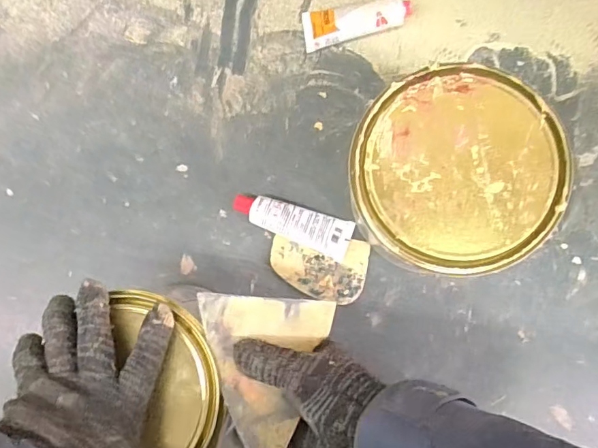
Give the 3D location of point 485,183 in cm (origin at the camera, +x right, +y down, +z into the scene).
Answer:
(14.1, -3.0, 37.7)

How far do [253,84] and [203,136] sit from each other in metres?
0.08

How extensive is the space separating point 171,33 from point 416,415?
0.46 meters

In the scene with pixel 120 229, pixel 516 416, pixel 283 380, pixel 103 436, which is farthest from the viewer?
pixel 120 229

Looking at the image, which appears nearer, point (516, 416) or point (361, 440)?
point (361, 440)

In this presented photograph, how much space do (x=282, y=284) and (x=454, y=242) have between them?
0.667 feet

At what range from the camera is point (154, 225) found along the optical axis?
0.54 metres

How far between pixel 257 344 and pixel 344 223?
0.17 metres

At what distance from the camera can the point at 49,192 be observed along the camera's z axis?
22.00 inches

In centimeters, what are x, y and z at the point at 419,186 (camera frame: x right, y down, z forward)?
(9.1, -2.8, 38.1)

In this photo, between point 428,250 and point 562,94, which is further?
point 562,94

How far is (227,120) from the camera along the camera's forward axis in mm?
542

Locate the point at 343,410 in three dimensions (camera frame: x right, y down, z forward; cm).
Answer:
(3.1, 13.1, 35.2)

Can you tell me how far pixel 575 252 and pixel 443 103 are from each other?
0.762 feet

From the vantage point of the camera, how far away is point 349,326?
50.6 cm

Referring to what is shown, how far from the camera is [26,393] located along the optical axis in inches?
14.00

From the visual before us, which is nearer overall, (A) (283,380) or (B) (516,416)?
(A) (283,380)

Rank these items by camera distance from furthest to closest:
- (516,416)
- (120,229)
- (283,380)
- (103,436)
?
1. (120,229)
2. (516,416)
3. (283,380)
4. (103,436)

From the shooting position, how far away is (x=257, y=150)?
53.7 centimetres

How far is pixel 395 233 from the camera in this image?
1.250 ft

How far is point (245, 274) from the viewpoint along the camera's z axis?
1.729 ft

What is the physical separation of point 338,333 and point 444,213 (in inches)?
7.36

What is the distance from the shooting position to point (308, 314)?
42.3cm
